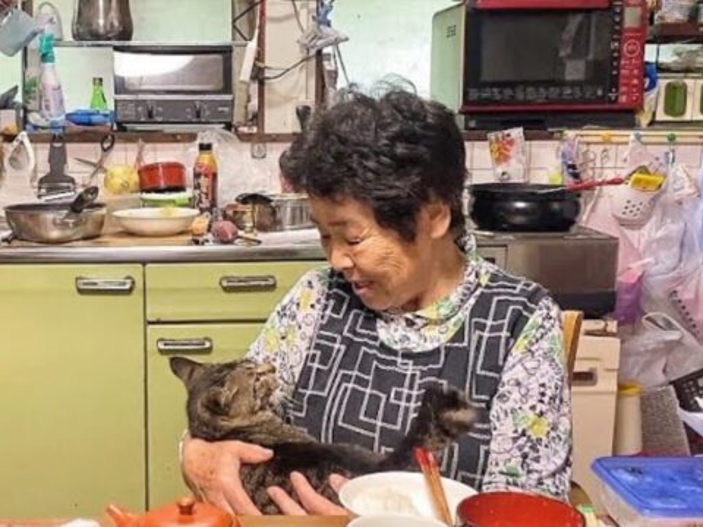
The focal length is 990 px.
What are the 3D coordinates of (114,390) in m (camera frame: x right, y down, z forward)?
(-0.63, 0.34, 2.59)

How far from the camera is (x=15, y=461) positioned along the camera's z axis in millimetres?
2584

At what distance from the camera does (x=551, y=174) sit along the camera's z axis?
3259 millimetres

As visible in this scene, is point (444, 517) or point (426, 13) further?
point (426, 13)

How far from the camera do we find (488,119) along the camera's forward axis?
3.14 m

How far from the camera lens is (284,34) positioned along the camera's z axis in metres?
3.15

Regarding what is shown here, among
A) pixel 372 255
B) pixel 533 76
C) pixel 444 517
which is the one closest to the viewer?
pixel 444 517

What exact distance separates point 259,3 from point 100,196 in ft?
2.63

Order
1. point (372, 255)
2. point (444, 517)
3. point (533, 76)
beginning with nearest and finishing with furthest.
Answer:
1. point (444, 517)
2. point (372, 255)
3. point (533, 76)

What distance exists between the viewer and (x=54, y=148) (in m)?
3.10

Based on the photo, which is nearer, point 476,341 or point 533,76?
point 476,341

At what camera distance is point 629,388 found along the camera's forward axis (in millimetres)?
2826

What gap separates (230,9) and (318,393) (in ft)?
6.96

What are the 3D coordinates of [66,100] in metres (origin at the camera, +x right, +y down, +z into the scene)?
(-0.98, -0.56, 3.34)

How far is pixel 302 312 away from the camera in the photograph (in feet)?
5.24

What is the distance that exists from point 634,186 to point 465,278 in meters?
1.75

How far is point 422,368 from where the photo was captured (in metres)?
1.49

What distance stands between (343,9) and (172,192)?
3.23ft

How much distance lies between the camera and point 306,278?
5.33 feet

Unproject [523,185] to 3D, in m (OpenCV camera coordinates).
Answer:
(0.52, -0.24, 2.98)

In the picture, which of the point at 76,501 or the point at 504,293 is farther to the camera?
the point at 76,501

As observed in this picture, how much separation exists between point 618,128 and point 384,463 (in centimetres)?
212

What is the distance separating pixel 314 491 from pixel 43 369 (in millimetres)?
1448
